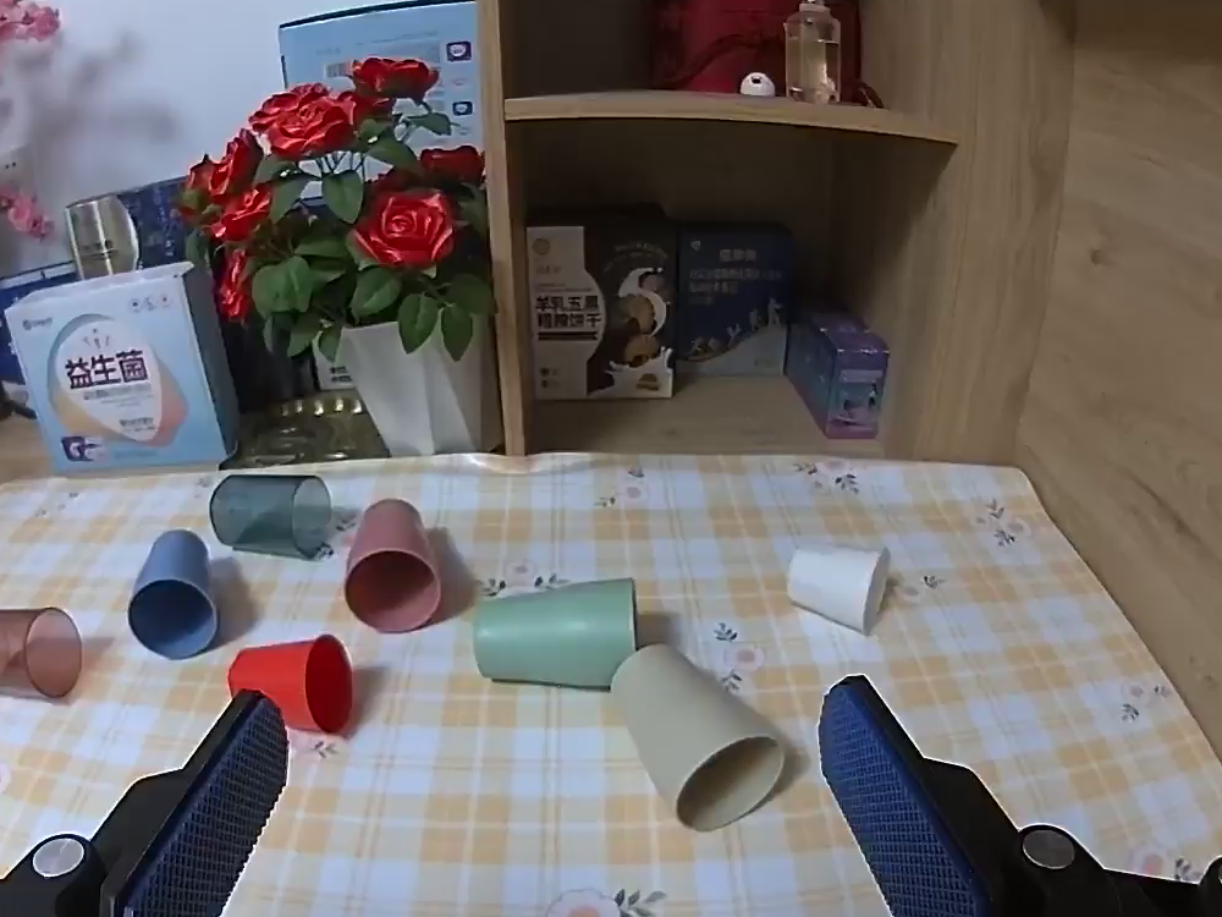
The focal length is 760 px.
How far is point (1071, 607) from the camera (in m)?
0.536
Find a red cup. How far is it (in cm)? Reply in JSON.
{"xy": [297, 682], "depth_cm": 44.1}
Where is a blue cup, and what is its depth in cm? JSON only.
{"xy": [174, 596], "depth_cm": 55.9}
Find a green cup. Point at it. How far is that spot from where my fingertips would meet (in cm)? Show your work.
Where the fingertips would meet: pixel (551, 712), depth ≈ 12.9 cm
Green cup: pixel (559, 632), depth ≈ 47.6 cm
Forward = object depth - fingertip depth = 47.6 - 12.9 = 34.7 cm
Right of the fingertips ≈ 0.7 cm
Down from the fingertips ≈ 4.5 cm
Straight-line distance = √(forward² + right² + down²) = √(34.7² + 0.7² + 4.5²) = 35.0 cm
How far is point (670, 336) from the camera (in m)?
0.896
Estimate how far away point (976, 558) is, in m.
0.603
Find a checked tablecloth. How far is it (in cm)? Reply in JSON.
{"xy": [508, 865], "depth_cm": 39.1}
